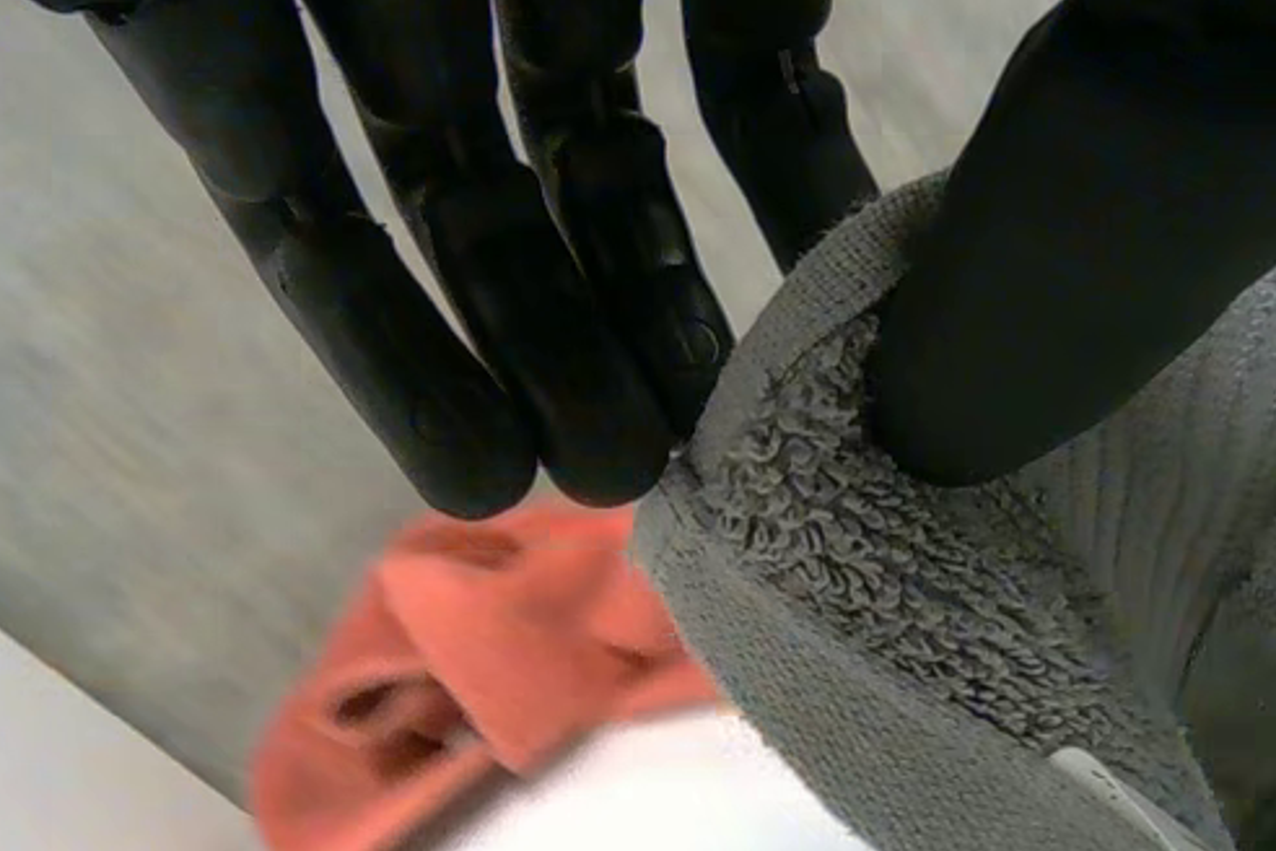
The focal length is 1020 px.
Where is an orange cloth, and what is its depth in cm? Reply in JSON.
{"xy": [494, 639], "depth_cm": 43.7}
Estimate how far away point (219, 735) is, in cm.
61.1
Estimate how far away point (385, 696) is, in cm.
45.7
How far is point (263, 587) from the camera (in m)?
0.596
